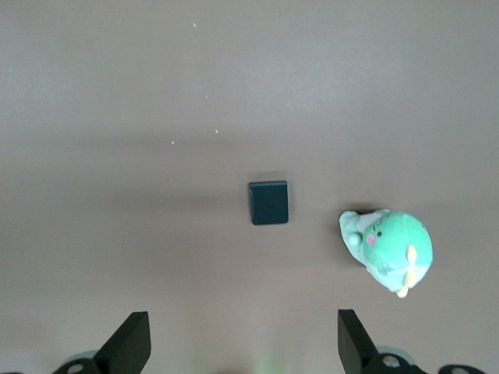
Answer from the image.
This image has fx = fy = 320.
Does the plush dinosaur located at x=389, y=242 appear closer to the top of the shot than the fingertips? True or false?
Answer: True.
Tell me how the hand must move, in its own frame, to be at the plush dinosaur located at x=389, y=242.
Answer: Right: 7.8in, down: 1.5in, forward: 12.1in.
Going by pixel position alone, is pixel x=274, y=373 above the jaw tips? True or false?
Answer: False.
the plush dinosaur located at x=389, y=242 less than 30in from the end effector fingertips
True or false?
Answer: True.
